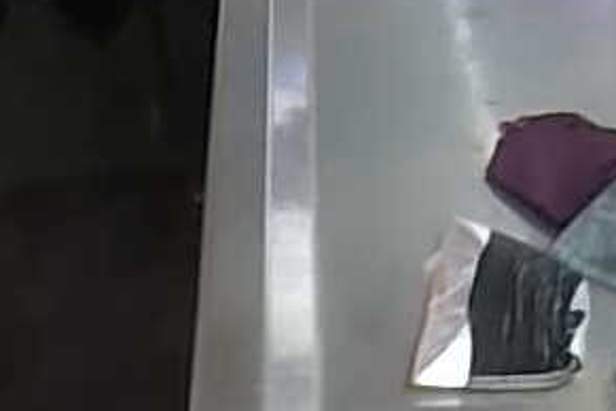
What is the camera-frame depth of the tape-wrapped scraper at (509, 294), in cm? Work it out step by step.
Edge pixels: (423, 304), (590, 304)
True span across the view: about 6.2 cm
Apparent span = 590 - 423 = 167 px
Focal length: about 1200 px
Depth = focal length * true span / apparent span = 1200 * 6.2 / 167 = 44.6 cm
